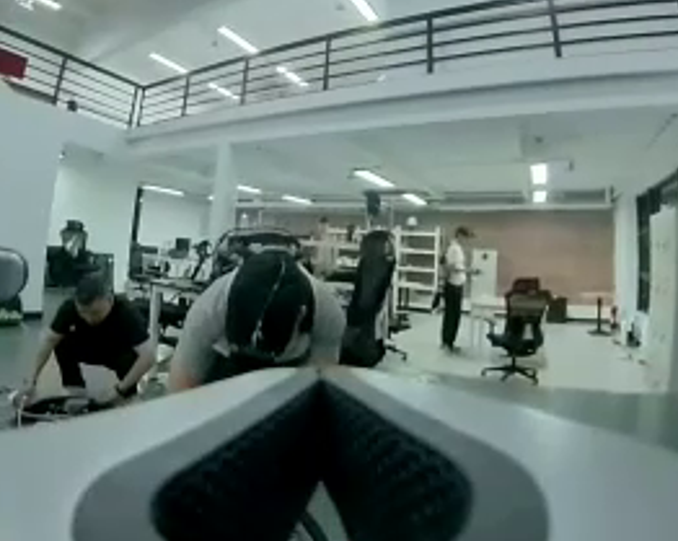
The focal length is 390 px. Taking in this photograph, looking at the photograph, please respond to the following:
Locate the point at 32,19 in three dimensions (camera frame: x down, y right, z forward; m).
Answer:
(-5.409, -7.158, 6.216)

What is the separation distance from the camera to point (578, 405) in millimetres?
2830

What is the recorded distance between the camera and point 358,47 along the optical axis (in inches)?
163.05

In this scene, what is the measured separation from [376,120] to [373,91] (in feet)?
1.006

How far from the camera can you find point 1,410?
179.5cm

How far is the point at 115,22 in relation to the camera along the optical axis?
20.774 feet

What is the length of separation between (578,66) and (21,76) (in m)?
7.085

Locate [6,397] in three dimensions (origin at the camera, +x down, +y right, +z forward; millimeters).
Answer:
(874, -1970, 1947)

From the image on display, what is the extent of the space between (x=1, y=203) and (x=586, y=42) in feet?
19.908

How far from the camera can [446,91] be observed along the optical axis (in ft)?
11.254

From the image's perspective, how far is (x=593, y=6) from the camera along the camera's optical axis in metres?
2.868

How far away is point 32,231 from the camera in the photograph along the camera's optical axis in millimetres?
3636

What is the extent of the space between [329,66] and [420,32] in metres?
1.202

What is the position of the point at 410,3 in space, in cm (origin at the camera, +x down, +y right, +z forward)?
(-308.0, 88.6, 383.9)

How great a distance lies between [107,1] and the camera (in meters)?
6.131

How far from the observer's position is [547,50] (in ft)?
10.439

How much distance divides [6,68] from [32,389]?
193.18 inches
